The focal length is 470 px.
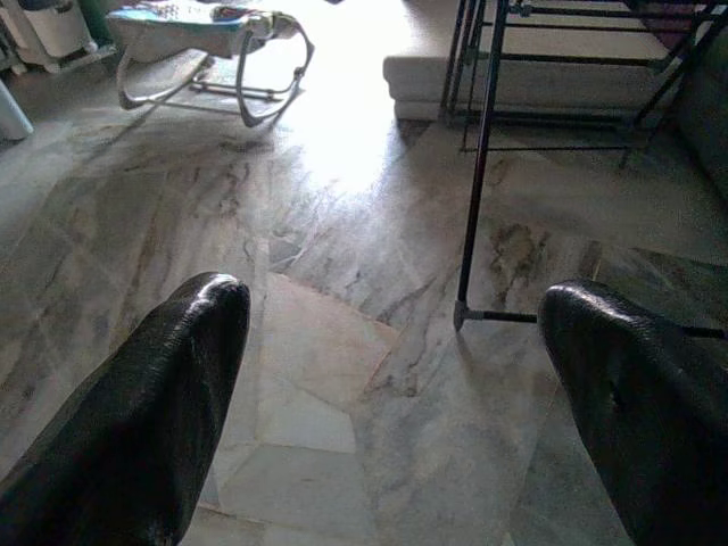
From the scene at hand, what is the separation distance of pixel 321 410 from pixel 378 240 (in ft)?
1.43

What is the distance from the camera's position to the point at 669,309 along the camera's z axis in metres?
0.94

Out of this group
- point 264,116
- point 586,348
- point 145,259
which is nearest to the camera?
point 586,348

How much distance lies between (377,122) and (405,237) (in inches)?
20.81

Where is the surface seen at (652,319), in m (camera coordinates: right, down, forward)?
(0.045, 0.007, 0.073)

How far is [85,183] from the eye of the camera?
1230mm

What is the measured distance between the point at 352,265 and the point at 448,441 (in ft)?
1.41

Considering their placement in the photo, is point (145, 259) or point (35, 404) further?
point (145, 259)

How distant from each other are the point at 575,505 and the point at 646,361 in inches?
30.39

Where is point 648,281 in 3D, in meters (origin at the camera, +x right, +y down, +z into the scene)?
(0.609, 0.019, 0.998)

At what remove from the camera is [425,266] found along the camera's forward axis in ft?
3.37

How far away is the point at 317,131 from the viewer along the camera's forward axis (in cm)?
140.8

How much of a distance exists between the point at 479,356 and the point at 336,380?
27.3 cm

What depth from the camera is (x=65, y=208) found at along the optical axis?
116.0 cm

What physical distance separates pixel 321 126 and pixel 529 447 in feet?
3.54

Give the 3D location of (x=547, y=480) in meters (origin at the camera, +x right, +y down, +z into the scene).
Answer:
(0.283, 0.328, 0.726)

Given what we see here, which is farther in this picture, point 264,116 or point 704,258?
point 264,116

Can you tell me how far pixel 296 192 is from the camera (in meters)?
1.20

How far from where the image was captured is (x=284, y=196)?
47.06 inches

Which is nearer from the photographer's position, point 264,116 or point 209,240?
point 209,240

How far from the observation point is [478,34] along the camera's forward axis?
1077 millimetres

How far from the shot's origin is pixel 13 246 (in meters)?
1.07

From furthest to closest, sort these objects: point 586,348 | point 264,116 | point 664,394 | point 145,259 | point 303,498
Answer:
point 264,116
point 145,259
point 303,498
point 586,348
point 664,394
